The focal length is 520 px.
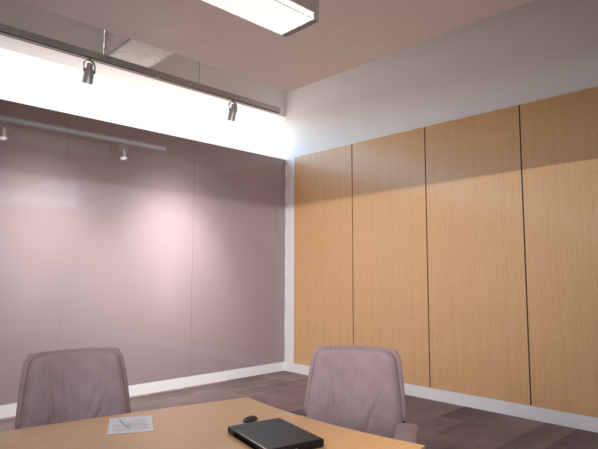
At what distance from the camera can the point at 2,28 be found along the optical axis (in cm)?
391

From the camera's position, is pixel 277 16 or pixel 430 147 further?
pixel 430 147

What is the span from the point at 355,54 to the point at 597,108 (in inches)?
91.1

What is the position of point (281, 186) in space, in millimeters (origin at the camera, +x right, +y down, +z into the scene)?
(-251, -549, 7546)

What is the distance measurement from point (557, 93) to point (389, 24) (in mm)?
2223

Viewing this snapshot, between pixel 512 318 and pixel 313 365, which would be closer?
pixel 313 365

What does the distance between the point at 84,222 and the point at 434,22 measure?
13.1 ft

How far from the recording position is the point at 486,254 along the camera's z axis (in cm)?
530

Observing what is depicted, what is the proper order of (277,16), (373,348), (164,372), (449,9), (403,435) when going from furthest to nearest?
(164,372)
(449,9)
(373,348)
(403,435)
(277,16)

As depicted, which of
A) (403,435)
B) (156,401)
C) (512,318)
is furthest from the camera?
(156,401)

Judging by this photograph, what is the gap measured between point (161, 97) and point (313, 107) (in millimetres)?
2070

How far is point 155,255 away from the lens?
6.07 meters

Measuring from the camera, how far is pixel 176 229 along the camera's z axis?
629 cm

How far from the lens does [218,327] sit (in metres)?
6.62

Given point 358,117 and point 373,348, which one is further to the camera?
point 358,117

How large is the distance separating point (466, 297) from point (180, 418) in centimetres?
397

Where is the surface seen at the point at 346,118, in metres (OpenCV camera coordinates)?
(0.62, -1.39, 6.83)

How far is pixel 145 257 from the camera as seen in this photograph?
598 centimetres

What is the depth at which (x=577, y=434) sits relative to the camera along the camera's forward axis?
4.43 m

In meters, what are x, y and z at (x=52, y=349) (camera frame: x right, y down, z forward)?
(-2.48, 1.25, 5.21)

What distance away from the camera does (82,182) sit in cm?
554

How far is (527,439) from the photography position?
4.27 metres

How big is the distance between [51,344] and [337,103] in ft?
14.7
